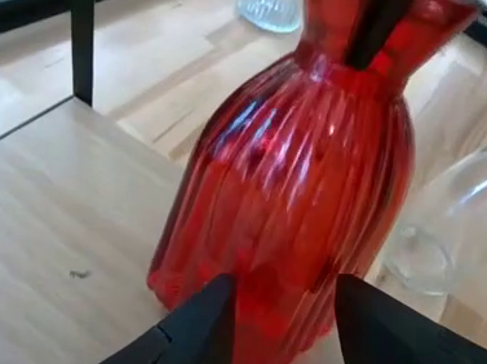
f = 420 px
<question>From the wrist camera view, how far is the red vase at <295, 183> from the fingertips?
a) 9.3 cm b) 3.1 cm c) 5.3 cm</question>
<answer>b</answer>
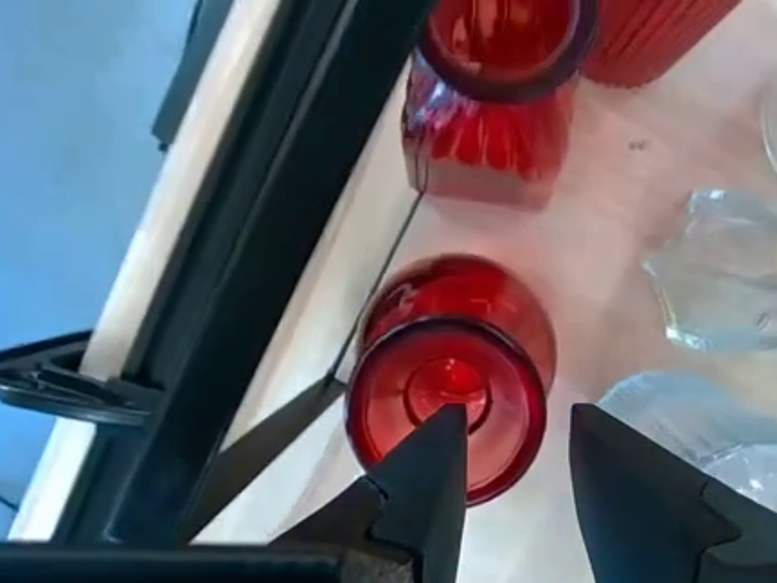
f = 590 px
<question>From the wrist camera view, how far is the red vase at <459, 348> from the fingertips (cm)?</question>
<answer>2.4 cm</answer>
